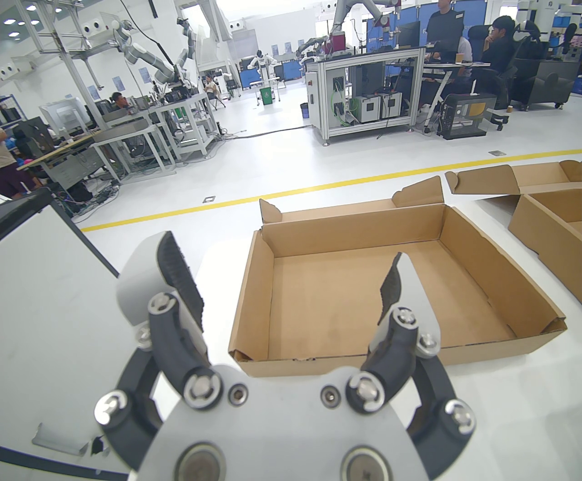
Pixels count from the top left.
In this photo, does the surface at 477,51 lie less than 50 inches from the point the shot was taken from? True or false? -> false
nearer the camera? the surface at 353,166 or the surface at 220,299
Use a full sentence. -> Between the surface at 220,299 and the surface at 353,166, the nearer to the camera turns out to be the surface at 220,299.
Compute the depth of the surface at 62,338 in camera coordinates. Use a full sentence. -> The camera sees the surface at 62,338 at a depth of 14.5 inches.
